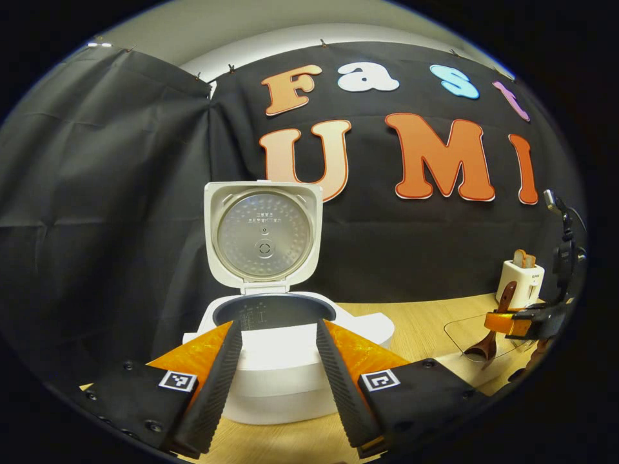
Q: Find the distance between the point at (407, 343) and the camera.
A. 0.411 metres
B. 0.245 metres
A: A.
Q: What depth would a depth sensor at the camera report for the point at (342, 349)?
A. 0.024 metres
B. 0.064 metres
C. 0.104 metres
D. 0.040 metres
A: C.
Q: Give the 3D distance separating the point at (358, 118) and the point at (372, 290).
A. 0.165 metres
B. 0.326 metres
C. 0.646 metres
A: C.
